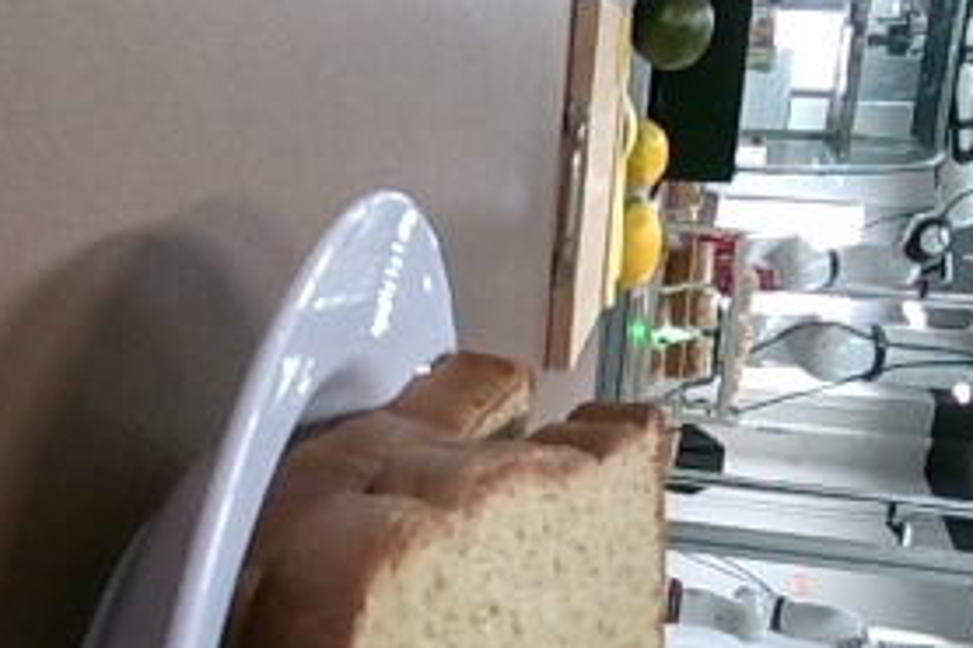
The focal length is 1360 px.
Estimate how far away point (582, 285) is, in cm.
93.3
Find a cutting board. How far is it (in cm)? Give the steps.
Location: (586, 239)
Edge pixels: (578, 357), (604, 1)
Apparent size = √((604 − 578)² + (357 − 1)²) = 357 px
Actual size ≈ 24.0 cm
Distance from the camera = focal length × actual size ÷ apparent size = 1360 × 24.0 ÷ 357 = 91.4 cm
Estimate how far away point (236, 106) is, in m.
0.245
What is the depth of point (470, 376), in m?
0.278
